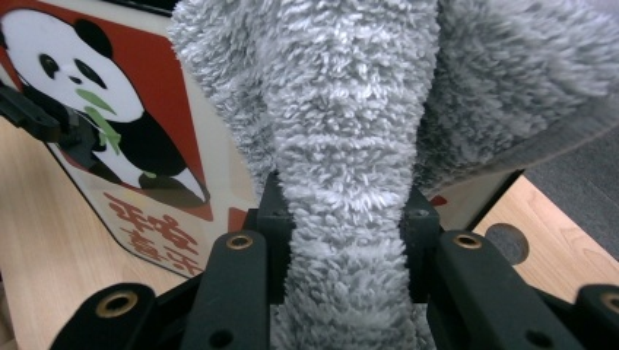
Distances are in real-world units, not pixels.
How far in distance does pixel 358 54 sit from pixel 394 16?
1.1 centimetres

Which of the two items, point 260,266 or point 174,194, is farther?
point 174,194

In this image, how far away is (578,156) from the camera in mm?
1176

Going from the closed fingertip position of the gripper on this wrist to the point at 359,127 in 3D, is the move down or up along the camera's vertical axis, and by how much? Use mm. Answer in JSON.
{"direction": "up", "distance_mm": 17}

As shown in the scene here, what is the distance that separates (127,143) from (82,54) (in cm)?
6.1

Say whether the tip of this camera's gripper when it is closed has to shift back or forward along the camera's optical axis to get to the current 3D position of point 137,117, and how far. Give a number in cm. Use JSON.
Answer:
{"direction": "forward", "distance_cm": 7.3}

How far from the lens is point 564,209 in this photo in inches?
43.12

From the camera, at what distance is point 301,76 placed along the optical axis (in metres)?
0.070

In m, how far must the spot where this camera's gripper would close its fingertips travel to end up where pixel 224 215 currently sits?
0.139

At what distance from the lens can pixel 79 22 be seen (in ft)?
0.493

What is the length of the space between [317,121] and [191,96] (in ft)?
0.370

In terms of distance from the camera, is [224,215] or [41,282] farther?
[41,282]

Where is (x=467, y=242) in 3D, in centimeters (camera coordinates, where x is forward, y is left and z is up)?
(7.3, -3.7, -1.6)

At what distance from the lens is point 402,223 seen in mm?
75

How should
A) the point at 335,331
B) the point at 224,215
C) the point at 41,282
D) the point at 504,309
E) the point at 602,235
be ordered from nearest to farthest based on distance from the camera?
the point at 504,309 → the point at 335,331 → the point at 224,215 → the point at 41,282 → the point at 602,235

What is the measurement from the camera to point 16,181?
1.392 feet

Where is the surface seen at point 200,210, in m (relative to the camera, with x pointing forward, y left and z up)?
(0.238, 0.081, -0.027)

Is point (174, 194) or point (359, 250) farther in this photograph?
point (174, 194)

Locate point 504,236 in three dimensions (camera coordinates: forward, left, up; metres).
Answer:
(0.369, -0.229, -0.073)

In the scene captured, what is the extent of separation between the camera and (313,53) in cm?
6.8

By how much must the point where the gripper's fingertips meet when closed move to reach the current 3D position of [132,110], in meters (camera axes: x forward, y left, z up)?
(0.071, 0.111, 0.044)

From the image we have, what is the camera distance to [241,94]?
9.0 cm

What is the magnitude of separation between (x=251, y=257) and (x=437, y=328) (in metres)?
0.045

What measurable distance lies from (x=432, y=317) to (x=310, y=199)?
1.58 inches

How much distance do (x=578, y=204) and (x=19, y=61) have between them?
1455mm

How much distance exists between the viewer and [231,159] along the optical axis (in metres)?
0.184

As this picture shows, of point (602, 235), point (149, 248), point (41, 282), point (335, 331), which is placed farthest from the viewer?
point (602, 235)
